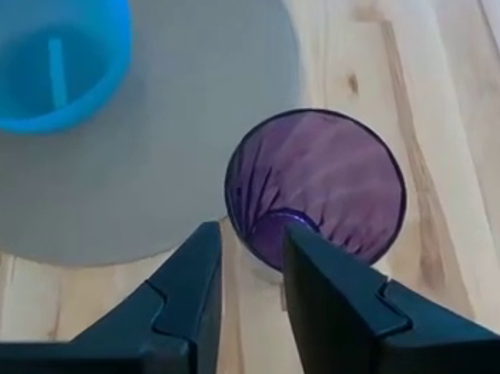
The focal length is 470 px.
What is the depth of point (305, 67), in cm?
43.5
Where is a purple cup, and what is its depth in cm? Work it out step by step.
Position in the image: (312, 171)
Endpoints: (225, 193), (404, 182)
Size in the image = √((404 − 225)² + (193 − 182)²) = 179 px
Physical size ≈ 9.0 cm
Distance = focal length × physical size ÷ size in the image = 470 × 9.0 ÷ 179 = 23.6 cm
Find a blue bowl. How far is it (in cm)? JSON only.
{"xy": [27, 36], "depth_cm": 44.7}
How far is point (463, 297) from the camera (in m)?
0.358
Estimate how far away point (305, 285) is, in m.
0.086
